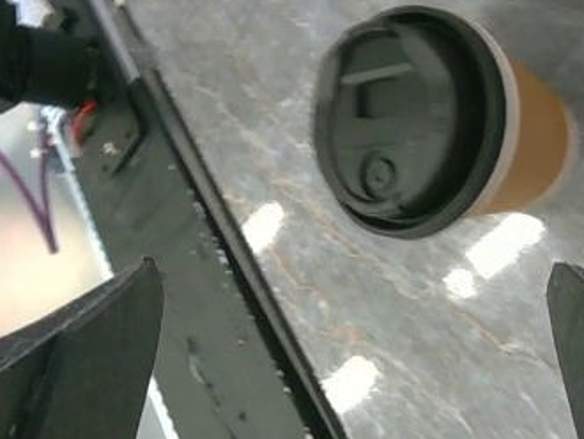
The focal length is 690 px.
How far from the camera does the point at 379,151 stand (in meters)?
0.257

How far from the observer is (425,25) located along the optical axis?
0.251 metres

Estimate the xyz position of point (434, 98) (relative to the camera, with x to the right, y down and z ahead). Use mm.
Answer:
(49, -42, 235)

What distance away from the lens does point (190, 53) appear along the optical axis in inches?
20.56

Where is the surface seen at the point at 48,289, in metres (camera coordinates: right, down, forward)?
(-0.219, 0.063, 0.656)

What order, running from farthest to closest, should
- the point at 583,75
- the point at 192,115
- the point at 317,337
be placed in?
the point at 192,115 → the point at 317,337 → the point at 583,75

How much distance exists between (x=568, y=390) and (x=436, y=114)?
12.4cm

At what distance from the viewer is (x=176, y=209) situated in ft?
1.726

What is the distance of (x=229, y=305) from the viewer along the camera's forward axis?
18.95 inches

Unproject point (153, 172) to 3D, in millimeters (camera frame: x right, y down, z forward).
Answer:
(-106, -37, 547)

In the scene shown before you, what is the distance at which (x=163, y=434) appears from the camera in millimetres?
525

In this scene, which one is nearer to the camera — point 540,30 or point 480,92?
point 480,92

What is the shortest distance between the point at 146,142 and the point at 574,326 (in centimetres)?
46.4

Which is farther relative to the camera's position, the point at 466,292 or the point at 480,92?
the point at 466,292

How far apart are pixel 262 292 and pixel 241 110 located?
12.5 centimetres

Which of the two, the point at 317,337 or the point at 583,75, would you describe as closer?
the point at 583,75

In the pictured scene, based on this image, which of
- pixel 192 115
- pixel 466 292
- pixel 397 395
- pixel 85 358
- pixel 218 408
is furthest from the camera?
pixel 192 115

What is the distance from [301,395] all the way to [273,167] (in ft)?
0.478

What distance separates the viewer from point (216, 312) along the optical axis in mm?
489

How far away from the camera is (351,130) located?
0.870 feet

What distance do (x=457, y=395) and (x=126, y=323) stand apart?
0.260m

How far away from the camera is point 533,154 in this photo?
0.896ft

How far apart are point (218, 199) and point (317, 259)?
10.7 centimetres
